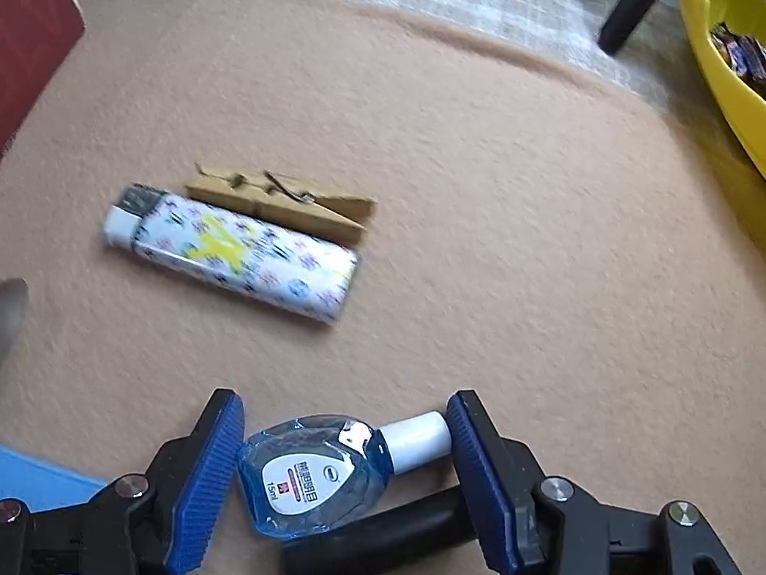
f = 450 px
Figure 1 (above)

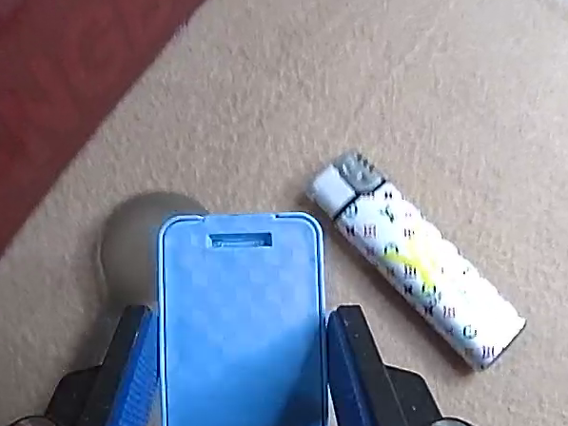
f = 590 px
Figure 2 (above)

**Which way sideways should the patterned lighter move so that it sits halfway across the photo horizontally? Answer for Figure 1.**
right

